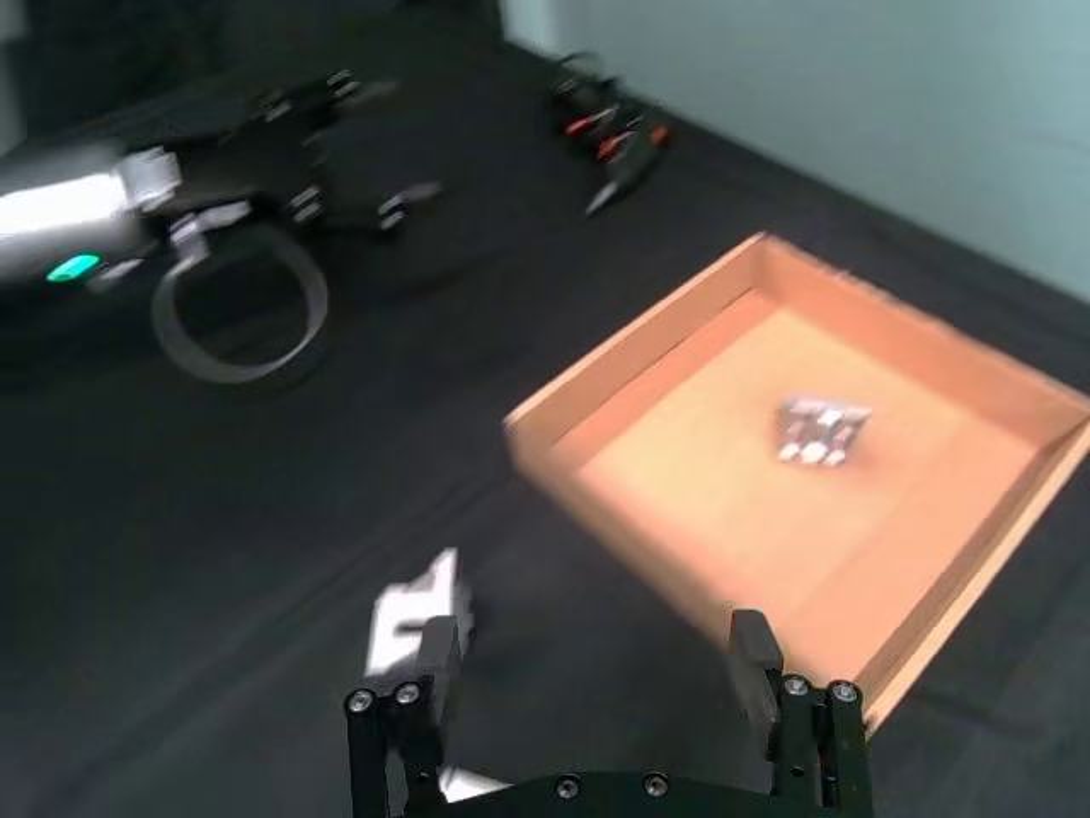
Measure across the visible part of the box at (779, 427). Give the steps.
Physical size ≈ 19.9 cm
Edges: (638, 319), (986, 585)
Apparent size = √((986 − 638)² + (585 − 319)²) = 438 px
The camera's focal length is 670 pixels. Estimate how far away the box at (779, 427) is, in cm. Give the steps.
Depth = focal length × physical size / apparent size = 670 × 19.9 / 438 = 30.4 cm
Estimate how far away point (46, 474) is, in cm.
37.6
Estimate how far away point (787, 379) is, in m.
0.38
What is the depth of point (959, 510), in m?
0.32
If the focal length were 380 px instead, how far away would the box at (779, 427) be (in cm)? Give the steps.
Depth = focal length × physical size / apparent size = 380 × 19.9 / 438 = 17.3 cm
